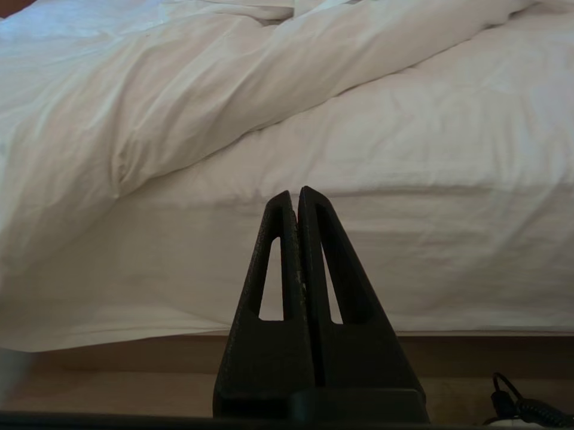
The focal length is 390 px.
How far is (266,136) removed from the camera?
434 millimetres

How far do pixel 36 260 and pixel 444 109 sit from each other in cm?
45.2

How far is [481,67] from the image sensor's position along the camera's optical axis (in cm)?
50.1

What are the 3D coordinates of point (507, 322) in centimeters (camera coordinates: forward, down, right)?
(49.5, 13.3, 27.1)

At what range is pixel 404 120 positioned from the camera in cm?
42.4

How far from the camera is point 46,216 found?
0.339 m

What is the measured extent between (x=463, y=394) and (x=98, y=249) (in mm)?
691

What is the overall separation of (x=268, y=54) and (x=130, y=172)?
18.9 cm

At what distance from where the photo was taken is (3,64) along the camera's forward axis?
0.568 m

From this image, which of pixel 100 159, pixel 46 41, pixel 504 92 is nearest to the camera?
pixel 100 159

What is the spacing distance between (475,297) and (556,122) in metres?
0.208

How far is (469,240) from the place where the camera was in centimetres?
42.2

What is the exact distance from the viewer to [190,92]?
375 millimetres

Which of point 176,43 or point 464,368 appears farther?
point 464,368

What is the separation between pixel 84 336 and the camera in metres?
0.560

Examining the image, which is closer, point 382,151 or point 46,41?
point 382,151

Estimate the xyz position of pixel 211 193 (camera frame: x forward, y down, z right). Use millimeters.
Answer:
(419, -24, -82)

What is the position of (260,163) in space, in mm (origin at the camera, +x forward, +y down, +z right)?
(421, -55, -29)

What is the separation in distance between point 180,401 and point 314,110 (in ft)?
2.130

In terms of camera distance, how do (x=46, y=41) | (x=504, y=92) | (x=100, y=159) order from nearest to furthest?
1. (x=100, y=159)
2. (x=504, y=92)
3. (x=46, y=41)

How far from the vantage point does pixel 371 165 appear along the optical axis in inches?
16.05

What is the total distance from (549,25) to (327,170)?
0.422m

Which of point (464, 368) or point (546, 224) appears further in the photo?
point (464, 368)
